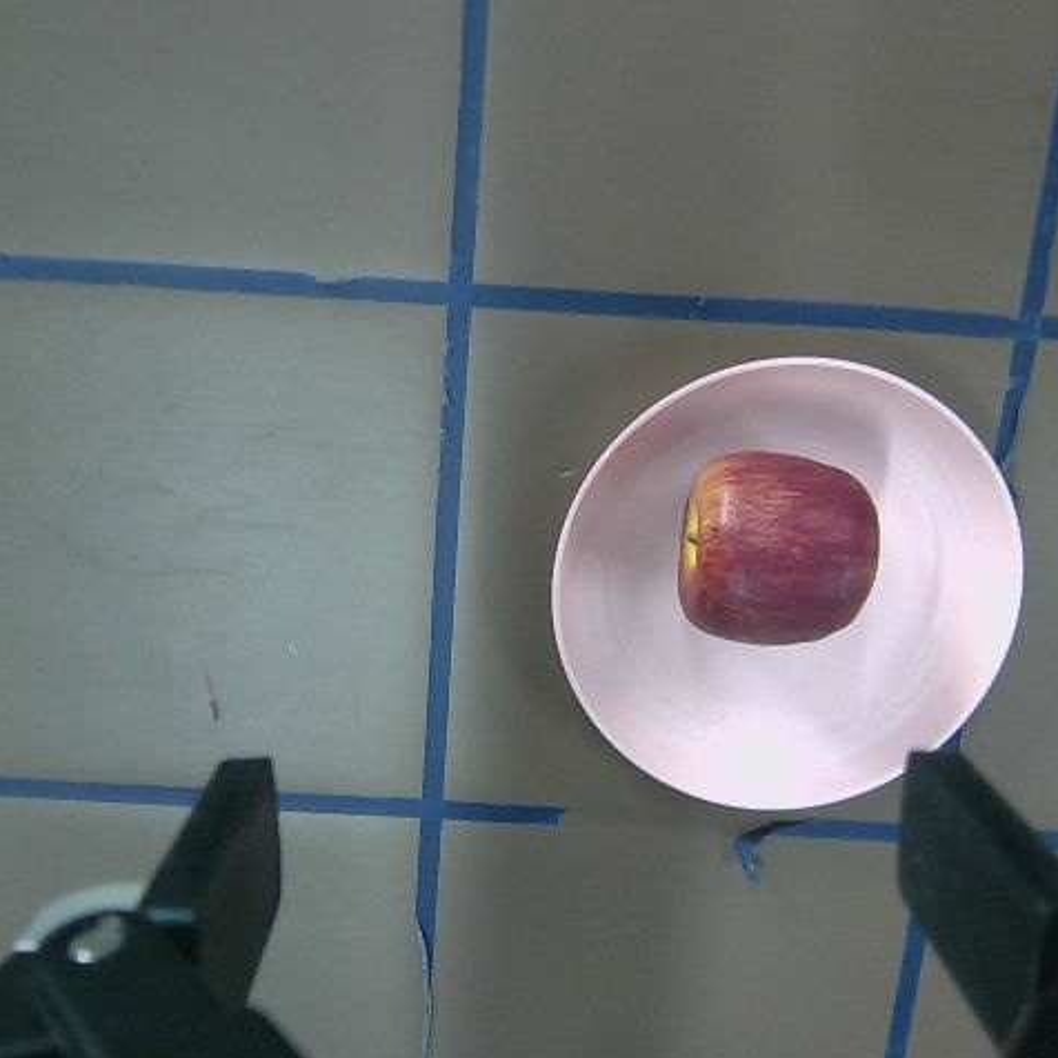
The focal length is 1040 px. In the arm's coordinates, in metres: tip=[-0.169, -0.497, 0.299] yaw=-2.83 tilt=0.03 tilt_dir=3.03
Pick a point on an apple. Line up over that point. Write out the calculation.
Apple: at (776, 567)
Going straight down, the gripper lands at: (536, 471)
Offset right in the picture ≈ 0.085 m
Offset up in the picture ≈ -0.023 m
Picture right, in the arm's axes = (cos(yaw), sin(yaw)) = (cos(-2.83), sin(-2.83)) = (-0.952, -0.307)
Picture up, in the arm's axes = (-sin(yaw), cos(yaw)) = (0.307, -0.952)
Move = offset right × picture right + offset up × picture up = 0.085 × (-0.952, -0.307) + (-0.023) × (0.307, -0.952) = (-0.088, -0.004) m
Goal = tip + move = (-0.169, -0.497) + (-0.088, -0.004) = (-0.257, -0.501) m
Distance to move = √((-0.088)² + (-0.004)²) = 0.088 m
Already lined up (within 0.02 m)? 0.088 ≥ 0.02, so no
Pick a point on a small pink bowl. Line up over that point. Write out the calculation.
Small pink bowl: at (812, 723)
Going straight down, the gripper lands at: (536, 471)
Offset right in the picture ≈ 0.122 m
Offset up in the picture ≈ -0.116 m
Picture right, in the arm's axes = (cos(yaw), sin(yaw)) = (cos(-2.83), sin(-2.83)) = (-0.952, -0.307)
Picture up, in the arm's axes = (-sin(yaw), cos(yaw)) = (0.307, -0.952)
Move = offset right × picture right + offset up × picture up = 0.122 × (-0.952, -0.307) + (-0.116) × (0.307, -0.952) = (-0.152, 0.073) m
Goal = tip + move = (-0.169, -0.497) + (-0.152, 0.073) = (-0.321, -0.424) m
Distance to move = √((-0.152)² + 0.073²) = 0.169 m
Already lined up (within 0.02 m)? 0.169 ≥ 0.02, so no
